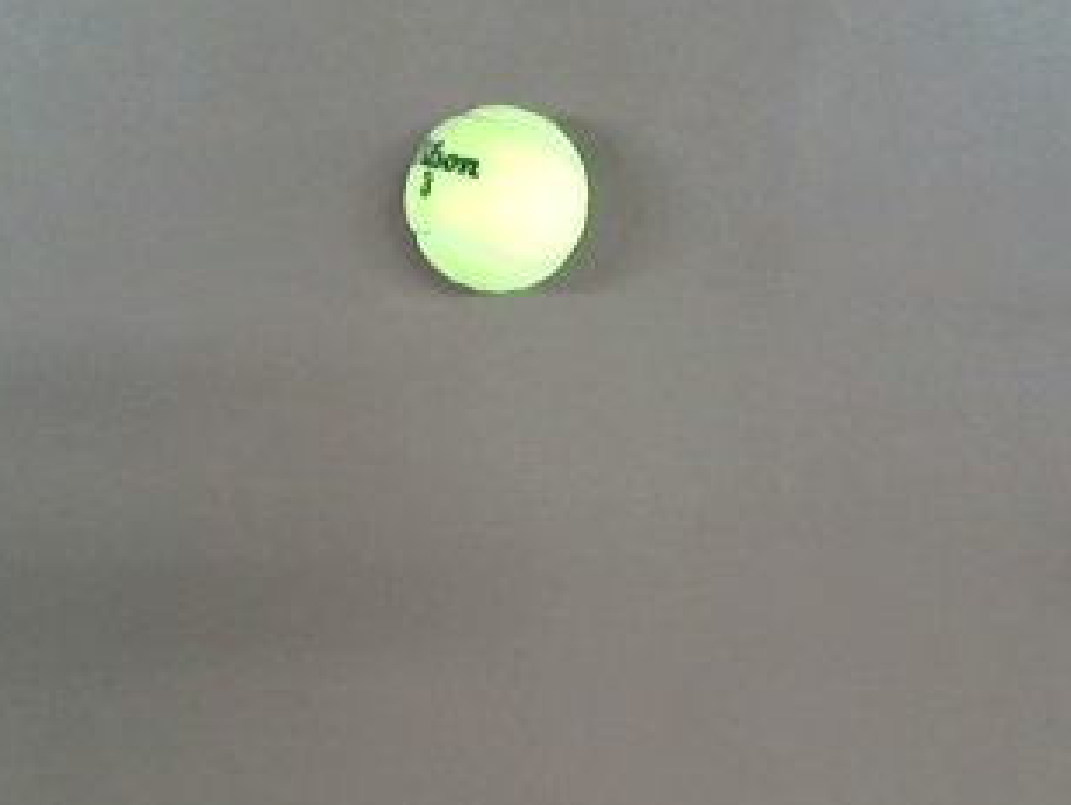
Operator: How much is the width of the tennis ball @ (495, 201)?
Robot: 6.7 centimetres
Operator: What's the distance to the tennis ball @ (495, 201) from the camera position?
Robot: 47.7 centimetres
